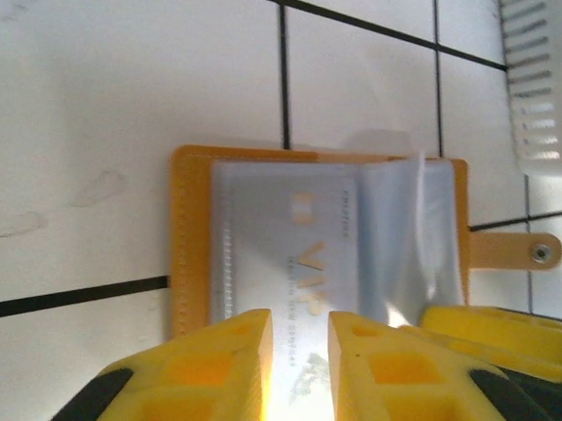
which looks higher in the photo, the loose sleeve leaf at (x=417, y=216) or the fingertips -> The loose sleeve leaf at (x=417, y=216) is higher in the photo.
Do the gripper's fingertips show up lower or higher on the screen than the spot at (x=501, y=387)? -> In the photo, the gripper's fingertips appear higher than the spot at (x=501, y=387).
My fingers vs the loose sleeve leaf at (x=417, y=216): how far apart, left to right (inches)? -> Roughly 2.2 in right for the loose sleeve leaf at (x=417, y=216).
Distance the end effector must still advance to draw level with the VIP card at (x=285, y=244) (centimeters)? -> Roughly 4.4 cm.
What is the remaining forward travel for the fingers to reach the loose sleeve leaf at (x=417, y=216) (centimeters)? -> 8.6 cm or so.
